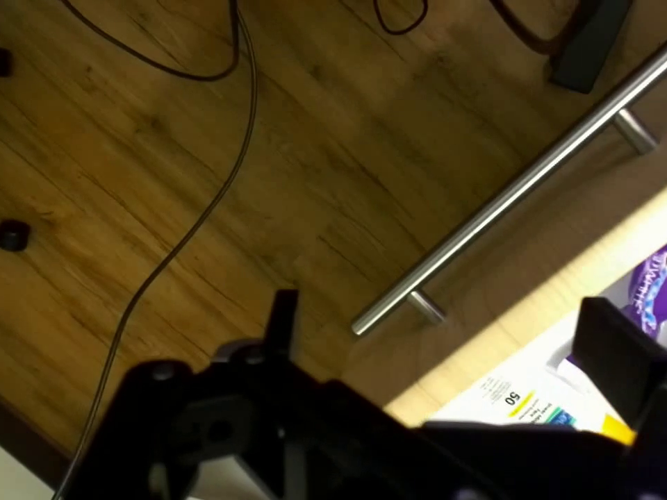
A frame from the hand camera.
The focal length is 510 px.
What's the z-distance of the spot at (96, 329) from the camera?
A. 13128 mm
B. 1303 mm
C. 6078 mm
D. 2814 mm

B. 1303 mm

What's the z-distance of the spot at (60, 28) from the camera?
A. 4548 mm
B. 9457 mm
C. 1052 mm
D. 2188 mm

C. 1052 mm

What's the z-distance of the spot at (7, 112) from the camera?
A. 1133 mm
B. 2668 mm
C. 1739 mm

A. 1133 mm

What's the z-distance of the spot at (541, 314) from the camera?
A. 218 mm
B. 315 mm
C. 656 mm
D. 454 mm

A. 218 mm

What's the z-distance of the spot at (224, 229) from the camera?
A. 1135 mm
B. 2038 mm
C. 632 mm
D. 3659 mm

A. 1135 mm

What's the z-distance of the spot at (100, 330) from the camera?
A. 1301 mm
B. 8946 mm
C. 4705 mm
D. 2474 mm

A. 1301 mm

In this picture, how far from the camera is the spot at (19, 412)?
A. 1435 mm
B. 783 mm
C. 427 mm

A. 1435 mm

